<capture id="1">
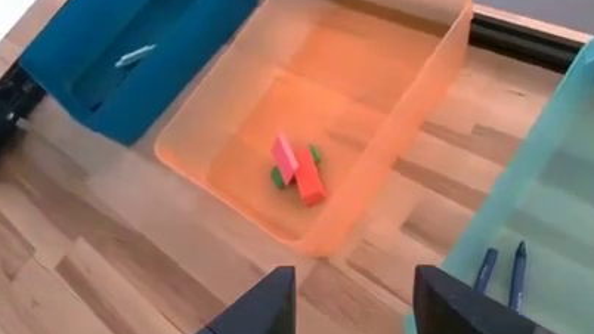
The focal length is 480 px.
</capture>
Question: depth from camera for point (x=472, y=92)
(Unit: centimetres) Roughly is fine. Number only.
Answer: 42

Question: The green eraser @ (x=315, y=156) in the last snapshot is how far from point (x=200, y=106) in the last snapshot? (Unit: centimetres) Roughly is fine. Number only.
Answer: 12

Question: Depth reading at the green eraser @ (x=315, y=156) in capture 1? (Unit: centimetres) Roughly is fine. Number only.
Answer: 45

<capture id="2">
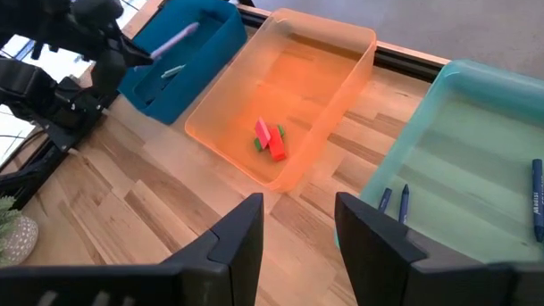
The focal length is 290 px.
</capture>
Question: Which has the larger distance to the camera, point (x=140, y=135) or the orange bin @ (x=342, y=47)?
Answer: point (x=140, y=135)

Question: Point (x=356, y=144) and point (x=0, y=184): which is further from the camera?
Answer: point (x=0, y=184)

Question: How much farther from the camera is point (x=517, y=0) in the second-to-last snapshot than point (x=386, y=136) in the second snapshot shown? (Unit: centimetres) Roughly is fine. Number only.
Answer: 108

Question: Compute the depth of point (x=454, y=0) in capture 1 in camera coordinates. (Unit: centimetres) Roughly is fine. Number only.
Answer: 41

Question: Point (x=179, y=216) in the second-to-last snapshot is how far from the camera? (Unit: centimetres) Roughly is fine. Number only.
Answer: 48

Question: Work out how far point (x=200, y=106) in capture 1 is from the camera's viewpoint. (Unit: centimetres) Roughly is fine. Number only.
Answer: 46

